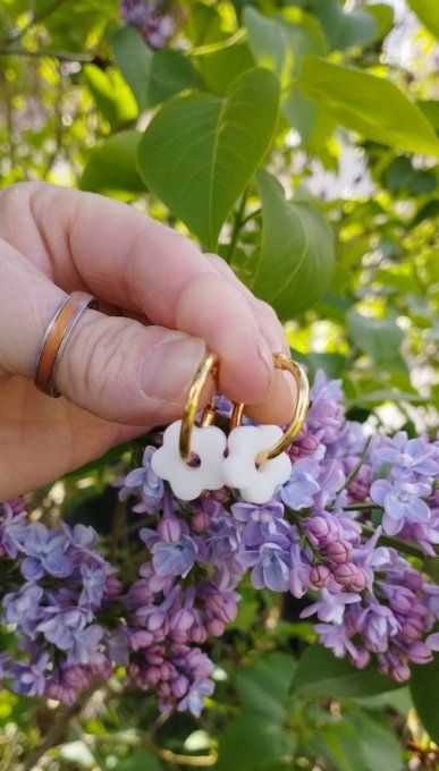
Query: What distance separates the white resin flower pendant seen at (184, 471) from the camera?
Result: 22.7 cm.
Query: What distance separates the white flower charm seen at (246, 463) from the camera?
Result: 22.5 cm.
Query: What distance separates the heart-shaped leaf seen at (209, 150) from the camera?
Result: 29.9 cm.
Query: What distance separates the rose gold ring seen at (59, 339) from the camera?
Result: 24.6 cm.
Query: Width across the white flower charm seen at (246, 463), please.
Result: 1.5 cm.
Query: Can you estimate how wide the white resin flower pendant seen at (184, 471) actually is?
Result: 1.5 cm.
